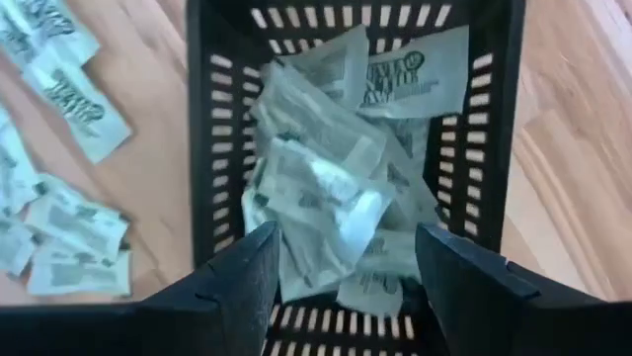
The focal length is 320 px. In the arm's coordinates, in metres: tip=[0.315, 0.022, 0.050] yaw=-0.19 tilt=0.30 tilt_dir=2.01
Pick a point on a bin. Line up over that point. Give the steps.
Bin: pixel (244, 31)
Where the gripper would land: (358, 218)
Error right in the image ≈ -0.048 m
Error up in the image ≈ 0.076 m
Image right, in the arm's axes = (cos(yaw), sin(yaw)) = (cos(-0.19), sin(-0.19)) = (0.982, -0.189)
Image up, in the arm's axes = (-sin(yaw), cos(yaw)) = (0.189, 0.982)
Move = error right × image right + error up × image up = -0.048 × (0.982, -0.189) + 0.076 × (0.189, 0.982) = (-0.033, 0.084) m
Target = tip + move = (0.315, 0.022) + (-0.033, 0.084) = (0.282, 0.106) m
Length of the move = √((-0.033)² + 0.084²) = 0.090 m
Already lined up (within 0.02 m)? 0.090 ≥ 0.02, so no
